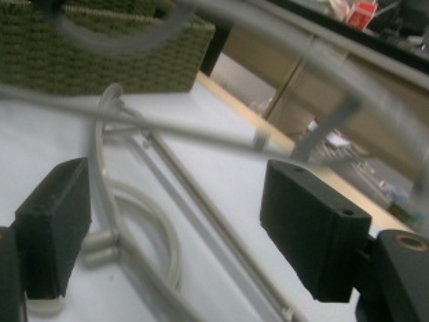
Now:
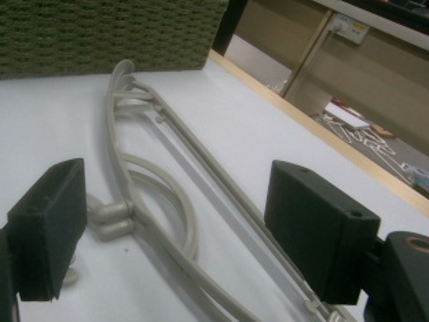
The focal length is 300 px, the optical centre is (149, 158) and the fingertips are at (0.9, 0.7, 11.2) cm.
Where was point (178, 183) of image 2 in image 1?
[162, 209]
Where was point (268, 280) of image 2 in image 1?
[248, 307]
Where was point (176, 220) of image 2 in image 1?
[160, 247]
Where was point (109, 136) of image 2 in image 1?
[96, 159]
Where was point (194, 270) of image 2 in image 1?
[175, 298]
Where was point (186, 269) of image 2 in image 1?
[168, 298]
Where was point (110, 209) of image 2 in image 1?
[96, 237]
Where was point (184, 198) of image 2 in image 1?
[168, 225]
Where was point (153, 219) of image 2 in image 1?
[137, 245]
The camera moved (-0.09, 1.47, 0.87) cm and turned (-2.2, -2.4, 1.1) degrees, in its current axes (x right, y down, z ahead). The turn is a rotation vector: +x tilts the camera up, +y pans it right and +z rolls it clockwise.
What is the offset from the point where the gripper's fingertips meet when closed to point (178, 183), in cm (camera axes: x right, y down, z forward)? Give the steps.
Same point in image 1: (162, 209)
Lens distortion: small
Corrected for the turn = (162, 209) rotated by (2.2, 2.4, -1.1) degrees = (175, 197)
Shift in y = 197 - 183 = 14 px
Pixels from centre = 197 - 158 = 39 px
Depth = (focal length * move down - pixels from centre * move ahead) / shift = (300 * 1.47 - 39 * 0.87) / 14 = (441 - 33.93) / 14 = 407.07 / 14 = 29.1 cm
Right of the camera = (x - centre x) * depth / focal length = (178 - 149) * 29.1 / 300 = 2.8 cm
Down from the camera = (y - centre y) * depth / focal length = (183 - 158) * 29.1 / 300 = 2.4 cm
From the fingertips = (right, down, depth) - fingertips = (2.8, 2.4, 29.1) - (0.9, 0.7, 11.2) = (1.9, 1.7, 17.9) cm
Would the fingertips close on that exact spot? no
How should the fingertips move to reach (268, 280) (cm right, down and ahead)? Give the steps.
Same point in image 1: (248, 307)
Lens distortion: small
Corrected for the turn = (248, 307) rotated by (2.2, 2.4, -1.1) degrees = (263, 293)
Shift in y = 293 - 280 = 13 px
Pixels from centre = 293 - 158 = 135 px
Depth = (focal length * move down - pixels from centre * move ahead) / shift = (300 * 1.47 - 135 * 0.87) / 13 = (441 - 117.45) / 13 = 323.55 / 13 = 24.9 cm
Right of the camera = (x - centre x) * depth / focal length = (268 - 149) * 24.9 / 300 = 9.9 cm
Down from the camera = (y - centre y) * depth / focal length = (280 - 158) * 24.9 / 300 = 10.1 cm
From the fingertips = (right, down, depth) - fingertips = (9.9, 10.1, 24.9) - (0.9, 0.7, 11.2) = (9.0, 9.4, 13.7) cm
Would the fingertips close on that exact spot? no
